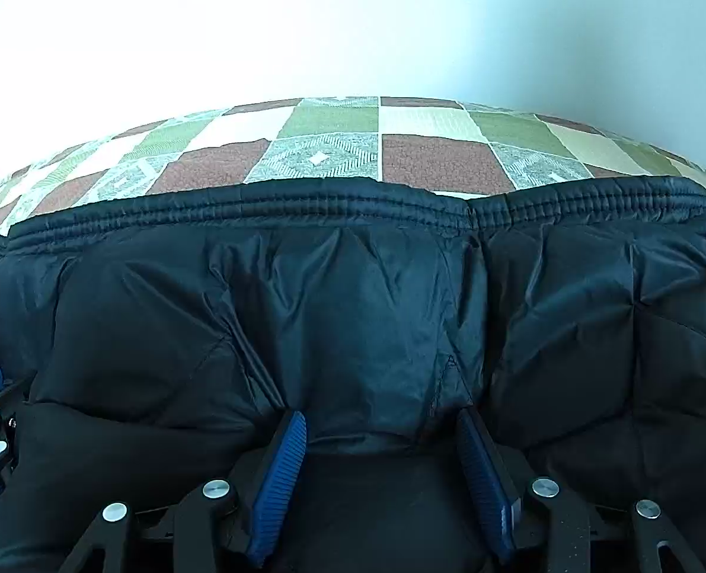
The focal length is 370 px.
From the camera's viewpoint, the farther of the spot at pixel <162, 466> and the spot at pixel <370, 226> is the spot at pixel <370, 226>.
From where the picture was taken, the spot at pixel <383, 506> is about 0.088 m away.
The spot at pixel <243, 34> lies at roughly 0.411 m from the camera.
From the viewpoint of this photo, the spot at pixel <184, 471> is 0.094 m away.
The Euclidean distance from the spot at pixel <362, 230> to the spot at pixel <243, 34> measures 0.474 m.
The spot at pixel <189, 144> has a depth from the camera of 0.338 m.
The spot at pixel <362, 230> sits 0.135 m from the camera.
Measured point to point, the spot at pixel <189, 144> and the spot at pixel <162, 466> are 0.342 m apart.
